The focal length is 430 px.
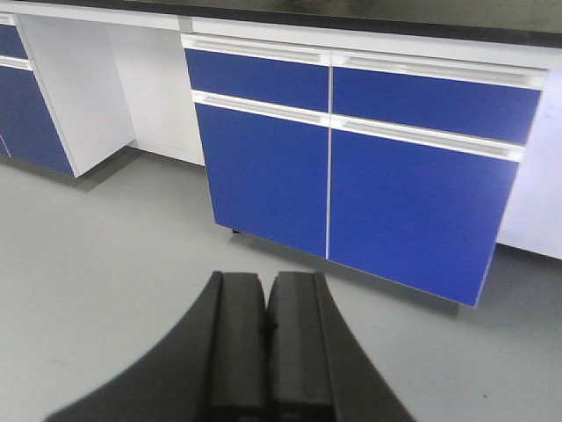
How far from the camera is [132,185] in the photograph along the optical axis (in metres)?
1.76

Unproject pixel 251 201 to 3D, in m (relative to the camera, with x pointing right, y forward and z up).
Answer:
(-0.056, 1.237, -0.028)

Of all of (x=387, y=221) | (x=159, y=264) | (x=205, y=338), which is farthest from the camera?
(x=159, y=264)

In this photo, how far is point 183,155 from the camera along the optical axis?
173.7 centimetres

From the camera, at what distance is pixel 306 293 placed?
10.5 cm

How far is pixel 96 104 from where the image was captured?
1.59 meters

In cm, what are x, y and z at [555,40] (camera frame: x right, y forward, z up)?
(44.1, 67.5, 23.5)

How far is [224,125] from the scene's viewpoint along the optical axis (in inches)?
44.22

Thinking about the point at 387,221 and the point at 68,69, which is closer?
the point at 387,221

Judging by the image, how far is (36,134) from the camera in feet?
5.13

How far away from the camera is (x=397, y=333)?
1.14 metres

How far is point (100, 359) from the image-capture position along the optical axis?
1.12 m

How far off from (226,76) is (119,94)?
0.80m

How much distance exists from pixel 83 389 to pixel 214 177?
0.62 meters

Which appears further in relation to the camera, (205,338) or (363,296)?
(363,296)

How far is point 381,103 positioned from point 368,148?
0.372ft

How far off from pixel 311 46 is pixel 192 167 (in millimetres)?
1042

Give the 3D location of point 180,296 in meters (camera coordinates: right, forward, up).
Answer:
(-0.264, 1.267, -0.305)

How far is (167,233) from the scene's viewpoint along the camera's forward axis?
1509 mm

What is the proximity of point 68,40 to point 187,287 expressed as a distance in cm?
88.5

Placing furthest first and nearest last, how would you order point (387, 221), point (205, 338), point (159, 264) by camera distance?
point (159, 264)
point (387, 221)
point (205, 338)

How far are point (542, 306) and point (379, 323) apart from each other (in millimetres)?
451

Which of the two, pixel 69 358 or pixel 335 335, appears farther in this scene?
pixel 69 358
